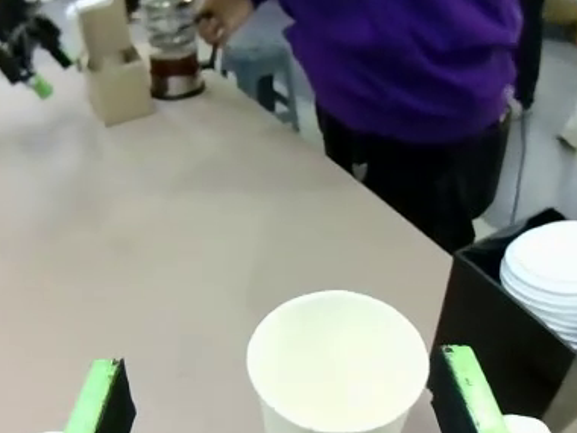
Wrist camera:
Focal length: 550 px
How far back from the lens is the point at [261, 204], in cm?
65.2 centimeters
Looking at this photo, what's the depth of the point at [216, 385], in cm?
44.0 centimeters
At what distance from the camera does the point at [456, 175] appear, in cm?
73.4 centimeters
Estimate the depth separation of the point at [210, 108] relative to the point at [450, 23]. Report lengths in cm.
28.1 centimeters
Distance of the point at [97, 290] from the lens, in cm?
53.3 centimeters
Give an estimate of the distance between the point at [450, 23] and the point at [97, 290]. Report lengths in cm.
48.4 centimeters
